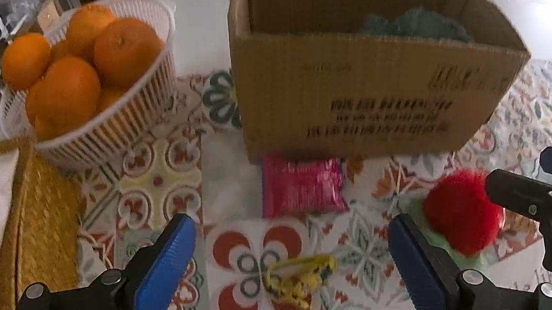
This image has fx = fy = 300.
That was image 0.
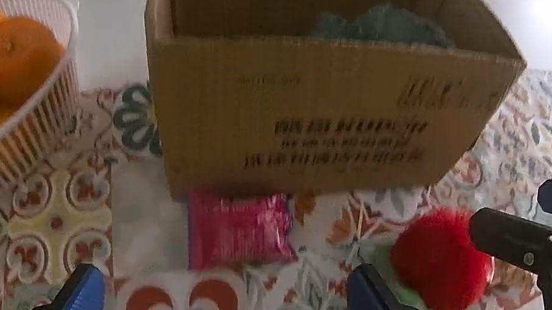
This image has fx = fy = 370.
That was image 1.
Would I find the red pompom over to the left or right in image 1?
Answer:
right
